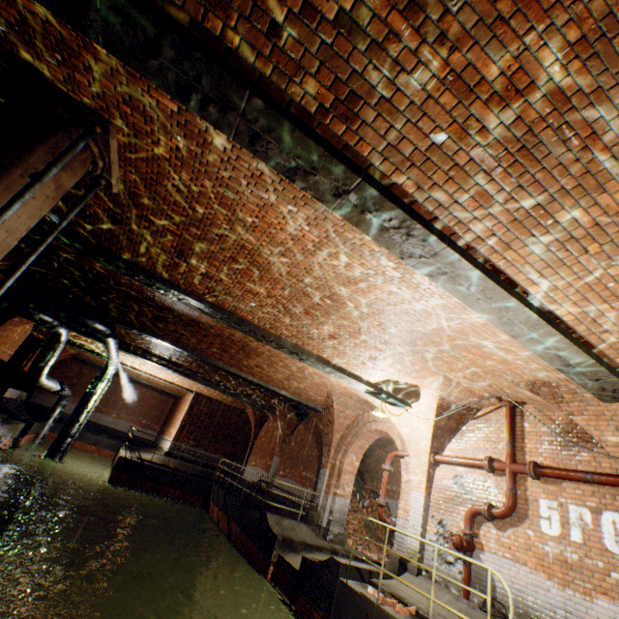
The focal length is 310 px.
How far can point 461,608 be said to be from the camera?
20.9ft

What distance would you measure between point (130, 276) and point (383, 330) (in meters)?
5.67

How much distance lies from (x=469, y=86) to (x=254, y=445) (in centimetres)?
2175

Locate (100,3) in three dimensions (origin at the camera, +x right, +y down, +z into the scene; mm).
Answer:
(-1639, -2395, 2422)

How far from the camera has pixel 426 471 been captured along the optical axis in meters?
8.76

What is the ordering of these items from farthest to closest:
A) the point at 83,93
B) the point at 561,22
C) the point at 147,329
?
the point at 147,329
the point at 83,93
the point at 561,22

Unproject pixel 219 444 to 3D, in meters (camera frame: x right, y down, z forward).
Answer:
(-5.84, 8.71, 19.98)

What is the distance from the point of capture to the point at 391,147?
2.94m

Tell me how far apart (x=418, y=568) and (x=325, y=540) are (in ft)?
14.4

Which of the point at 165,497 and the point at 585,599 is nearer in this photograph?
the point at 585,599

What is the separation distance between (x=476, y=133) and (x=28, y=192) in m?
4.58

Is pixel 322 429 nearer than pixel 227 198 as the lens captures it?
No

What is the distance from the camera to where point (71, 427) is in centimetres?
1659

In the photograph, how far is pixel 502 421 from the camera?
791 centimetres

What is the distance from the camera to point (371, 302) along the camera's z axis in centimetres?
577

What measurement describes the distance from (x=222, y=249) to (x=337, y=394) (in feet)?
26.2

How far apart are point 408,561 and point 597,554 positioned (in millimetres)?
4166

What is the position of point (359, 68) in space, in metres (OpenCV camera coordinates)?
(0.41, -1.97, 2.53)

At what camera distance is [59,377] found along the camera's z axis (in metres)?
24.8

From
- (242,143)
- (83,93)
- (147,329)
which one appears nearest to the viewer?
(242,143)

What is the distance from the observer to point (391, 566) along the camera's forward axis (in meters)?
7.94

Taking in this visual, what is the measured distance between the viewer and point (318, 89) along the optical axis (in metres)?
2.69
